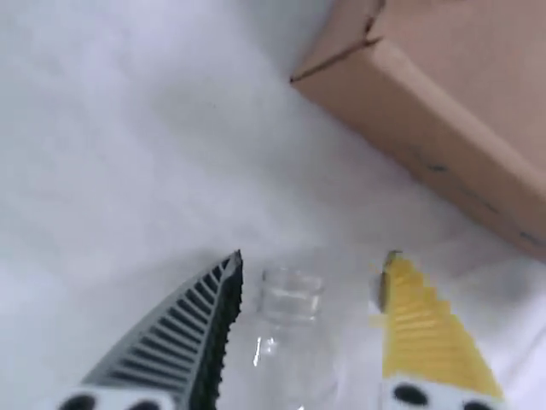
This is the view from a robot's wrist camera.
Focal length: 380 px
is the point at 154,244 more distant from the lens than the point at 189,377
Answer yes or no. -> Yes
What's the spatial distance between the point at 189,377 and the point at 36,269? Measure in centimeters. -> 6.8
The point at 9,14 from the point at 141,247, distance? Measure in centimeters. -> 7.7
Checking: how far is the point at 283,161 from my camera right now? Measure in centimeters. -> 13.1
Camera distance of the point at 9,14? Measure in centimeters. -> 10.9
